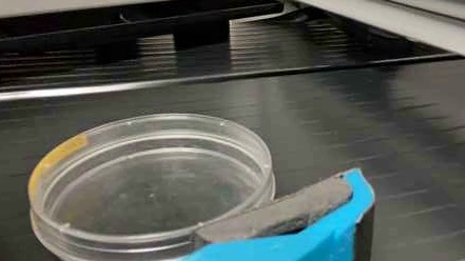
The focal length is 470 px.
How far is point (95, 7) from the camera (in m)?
0.361
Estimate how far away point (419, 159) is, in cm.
24.6
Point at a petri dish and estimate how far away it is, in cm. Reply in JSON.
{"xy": [121, 195], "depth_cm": 20.6}
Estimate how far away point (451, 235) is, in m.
0.191
